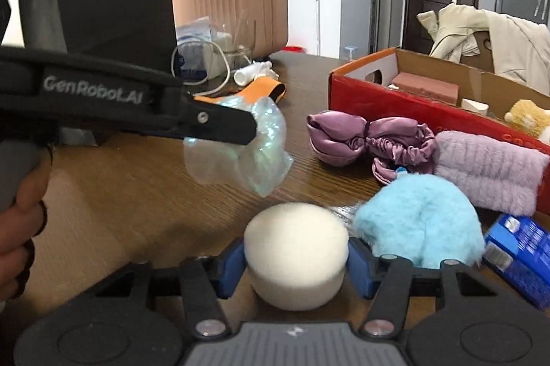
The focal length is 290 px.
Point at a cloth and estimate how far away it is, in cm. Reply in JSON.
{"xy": [499, 175], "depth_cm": 17.8}
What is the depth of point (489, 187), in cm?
18.3
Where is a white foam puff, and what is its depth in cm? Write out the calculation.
Position in the image: (296, 248)
Edges: (245, 256), (347, 256)
Size in the image = 347 - 245 = 102 px
Real size: about 4.5 cm
Distance from the camera = focal length * real size / size in the image = 290 * 4.5 / 102 = 12.8 cm
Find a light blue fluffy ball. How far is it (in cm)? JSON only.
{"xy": [420, 218], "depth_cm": 16.9}
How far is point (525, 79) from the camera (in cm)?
70.5
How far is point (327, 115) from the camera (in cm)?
24.5
